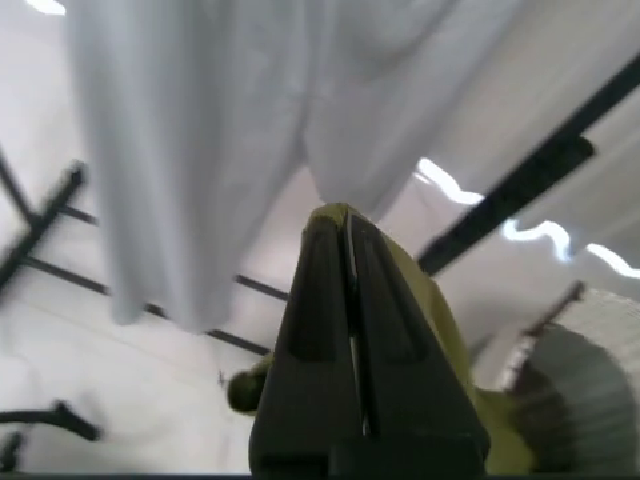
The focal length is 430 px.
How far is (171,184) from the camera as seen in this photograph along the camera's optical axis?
39.2 centimetres

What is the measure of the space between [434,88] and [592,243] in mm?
1082

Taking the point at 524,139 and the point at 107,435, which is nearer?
the point at 107,435

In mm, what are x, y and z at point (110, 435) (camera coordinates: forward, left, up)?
(806, 404, -376)

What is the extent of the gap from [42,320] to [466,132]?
112.0 centimetres

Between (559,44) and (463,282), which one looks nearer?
(559,44)

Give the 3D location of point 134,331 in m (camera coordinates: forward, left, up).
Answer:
(0.909, 0.400, -0.197)

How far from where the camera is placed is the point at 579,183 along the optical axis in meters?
1.18

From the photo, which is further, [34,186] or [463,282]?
[463,282]

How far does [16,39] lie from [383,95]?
121.8 cm

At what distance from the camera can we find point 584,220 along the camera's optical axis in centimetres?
128.0

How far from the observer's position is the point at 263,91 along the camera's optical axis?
39.0 centimetres

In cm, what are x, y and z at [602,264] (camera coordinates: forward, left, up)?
(140.0, -90.0, -7.9)

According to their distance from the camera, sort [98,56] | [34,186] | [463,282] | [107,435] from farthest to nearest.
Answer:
[463,282] → [34,186] → [107,435] → [98,56]

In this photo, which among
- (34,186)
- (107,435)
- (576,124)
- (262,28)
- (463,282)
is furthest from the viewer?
(463,282)

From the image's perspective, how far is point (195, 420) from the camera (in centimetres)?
86.3

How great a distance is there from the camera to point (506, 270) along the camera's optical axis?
128.1cm

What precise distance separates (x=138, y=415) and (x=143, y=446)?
0.06 metres

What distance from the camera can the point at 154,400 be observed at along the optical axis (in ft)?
2.81

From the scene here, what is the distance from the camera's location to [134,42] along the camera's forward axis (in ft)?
0.87

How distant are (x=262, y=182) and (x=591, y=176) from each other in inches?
40.04

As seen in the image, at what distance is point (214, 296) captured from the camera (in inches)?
25.58

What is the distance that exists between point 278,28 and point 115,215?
9.65 inches
